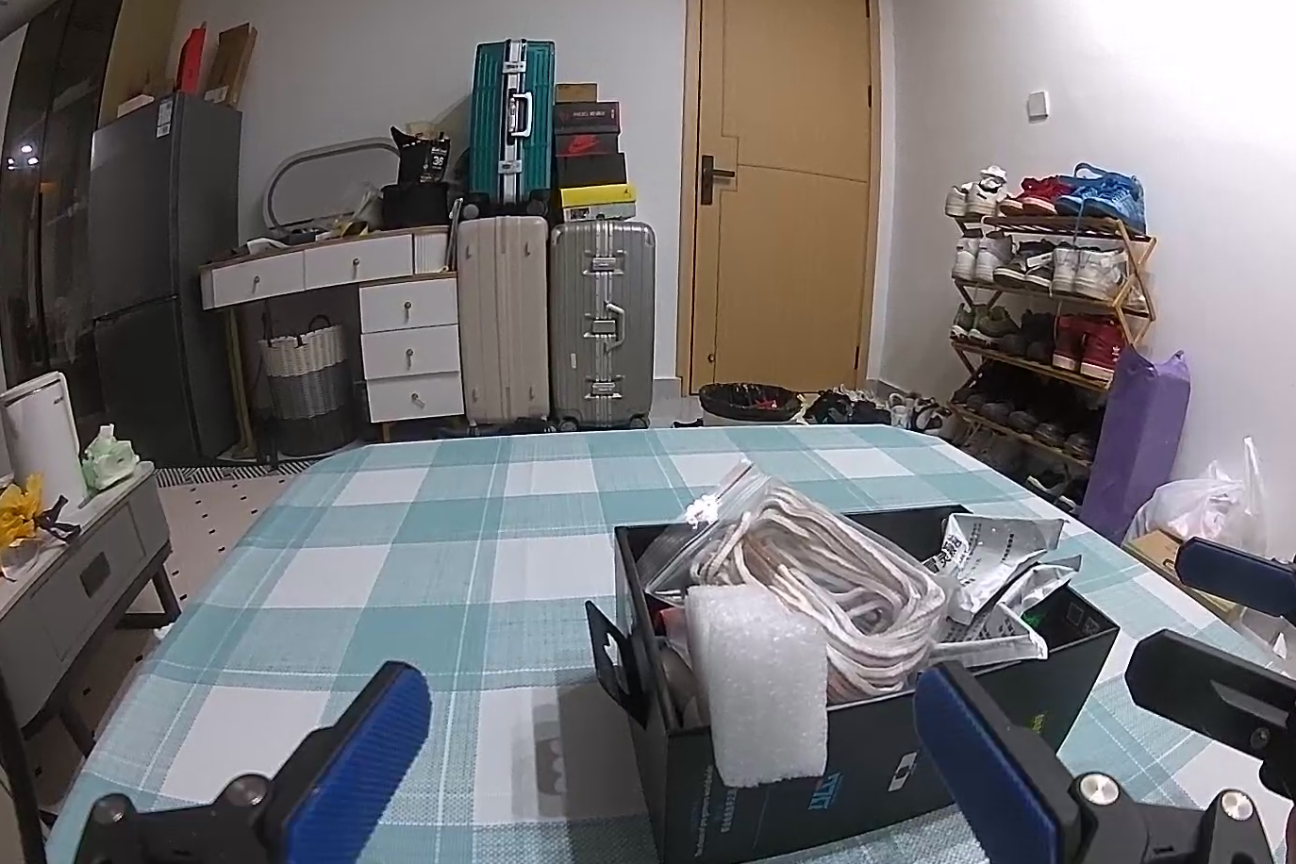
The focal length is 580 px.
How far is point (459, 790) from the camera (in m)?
0.190
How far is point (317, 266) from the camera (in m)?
1.531
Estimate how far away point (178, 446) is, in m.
1.574
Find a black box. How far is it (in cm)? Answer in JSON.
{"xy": [574, 170], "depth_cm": 172.5}
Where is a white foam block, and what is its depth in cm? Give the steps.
Location: (758, 655)
Opposite edges: (702, 688), (827, 676)
Size in pixels = √((827 − 702)² + (688 − 676)²) = 126 px
Actual size ≈ 2.6 cm
Depth = focal length × actual size ÷ size in pixels = 580 × 2.6 ÷ 126 = 12.0 cm
